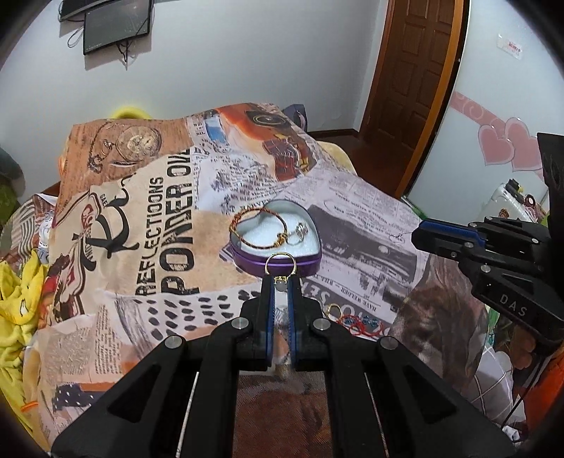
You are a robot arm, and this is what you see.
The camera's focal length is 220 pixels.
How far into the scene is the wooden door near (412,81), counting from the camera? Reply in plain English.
126.8 cm.

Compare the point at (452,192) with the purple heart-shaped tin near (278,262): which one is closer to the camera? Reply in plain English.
That would be the purple heart-shaped tin near (278,262).

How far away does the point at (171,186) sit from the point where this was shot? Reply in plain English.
Around 29.9 cm.

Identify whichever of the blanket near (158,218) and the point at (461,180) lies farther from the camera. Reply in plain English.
I'd go with the point at (461,180).

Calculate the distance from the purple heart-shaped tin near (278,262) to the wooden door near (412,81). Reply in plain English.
Just about 197.8 cm.

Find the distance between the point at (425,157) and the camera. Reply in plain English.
It's roughly 100.2 cm from the lens.

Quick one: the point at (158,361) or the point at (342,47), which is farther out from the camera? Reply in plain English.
The point at (342,47) is the farther one.

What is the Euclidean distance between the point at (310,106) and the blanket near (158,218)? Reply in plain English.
Roughly 173.4 cm in a straight line.

